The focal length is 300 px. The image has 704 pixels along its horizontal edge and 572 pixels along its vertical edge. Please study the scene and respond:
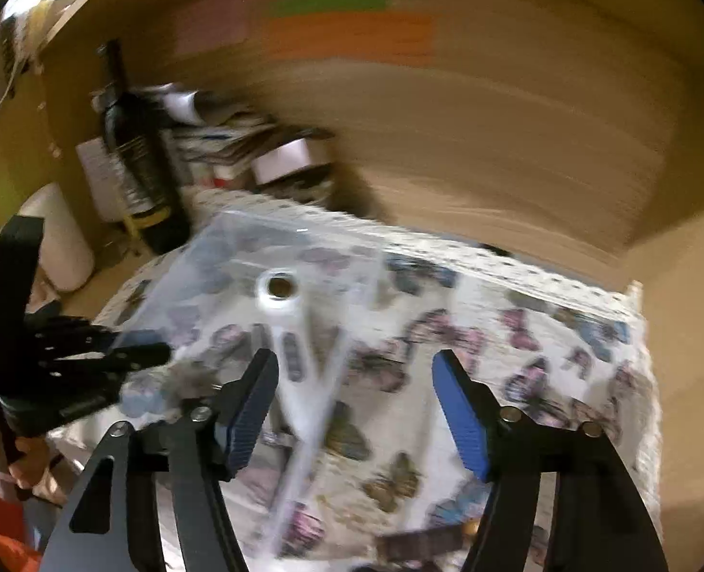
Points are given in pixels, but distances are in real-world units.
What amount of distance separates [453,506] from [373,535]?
6.1cm

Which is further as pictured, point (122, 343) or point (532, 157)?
point (532, 157)

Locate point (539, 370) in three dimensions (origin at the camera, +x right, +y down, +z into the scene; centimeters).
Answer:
(17.6, 8.0, 23.2)

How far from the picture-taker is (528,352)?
0.804ft

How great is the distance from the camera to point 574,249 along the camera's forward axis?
31.8cm

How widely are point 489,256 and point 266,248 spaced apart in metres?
0.248

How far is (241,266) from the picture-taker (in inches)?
12.22

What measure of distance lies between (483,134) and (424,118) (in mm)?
69

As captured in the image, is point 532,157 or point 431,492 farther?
point 532,157

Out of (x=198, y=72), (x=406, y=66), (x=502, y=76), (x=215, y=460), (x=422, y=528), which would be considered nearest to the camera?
(x=215, y=460)

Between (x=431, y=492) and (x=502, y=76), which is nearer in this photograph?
(x=431, y=492)

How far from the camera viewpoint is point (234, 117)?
323 millimetres

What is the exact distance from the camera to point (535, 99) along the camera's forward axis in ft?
0.734

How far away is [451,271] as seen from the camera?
0.312m

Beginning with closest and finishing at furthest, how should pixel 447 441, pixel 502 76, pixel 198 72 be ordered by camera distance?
pixel 447 441, pixel 502 76, pixel 198 72

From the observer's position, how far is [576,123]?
0.714 feet

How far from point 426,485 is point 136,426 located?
9.43 inches

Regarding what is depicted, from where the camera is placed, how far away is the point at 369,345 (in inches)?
10.00

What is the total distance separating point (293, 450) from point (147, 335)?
14.3 cm

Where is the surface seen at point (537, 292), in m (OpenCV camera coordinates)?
(0.207, 0.008, 0.287)

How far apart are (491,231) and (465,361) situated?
0.650 feet

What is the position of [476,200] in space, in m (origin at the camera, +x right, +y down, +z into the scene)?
(0.156, -0.107, 0.338)

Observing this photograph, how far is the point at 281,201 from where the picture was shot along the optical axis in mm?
319
